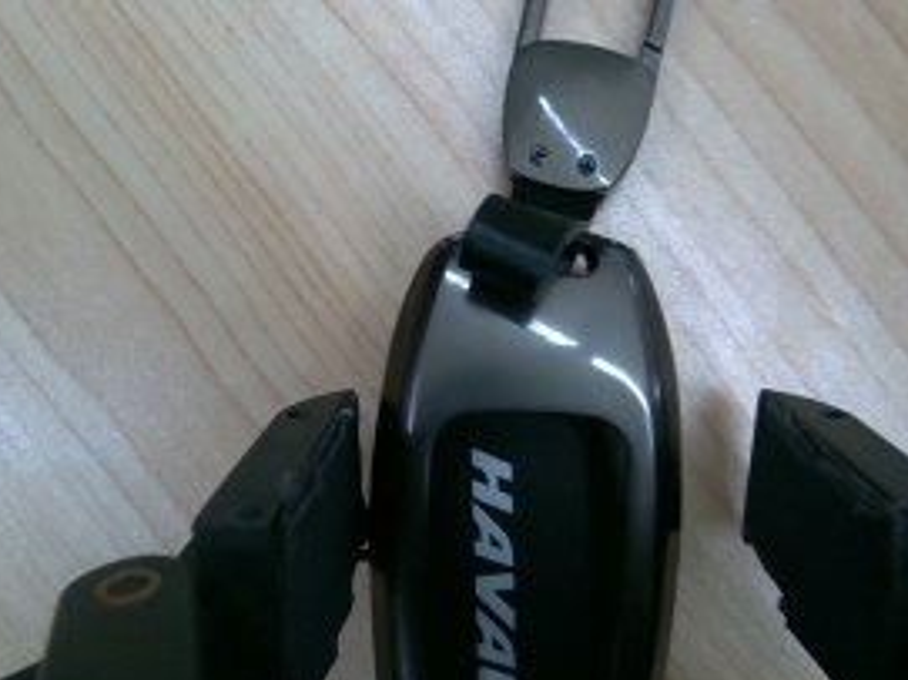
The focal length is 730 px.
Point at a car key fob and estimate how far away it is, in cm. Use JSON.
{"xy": [527, 417], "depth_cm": 8.0}
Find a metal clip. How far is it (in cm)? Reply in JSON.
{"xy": [577, 88], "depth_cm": 10.1}
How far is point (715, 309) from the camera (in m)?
0.11
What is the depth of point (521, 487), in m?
0.08
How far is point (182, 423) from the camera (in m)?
0.11
